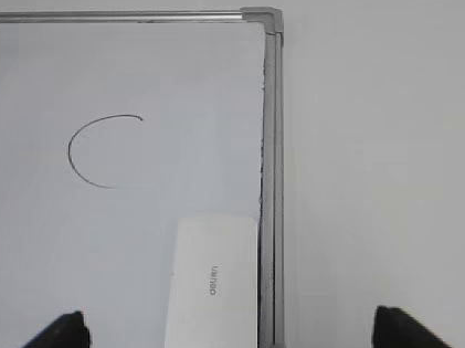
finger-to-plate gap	not found
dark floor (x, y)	no dark floor in this image
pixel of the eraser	(211, 301)
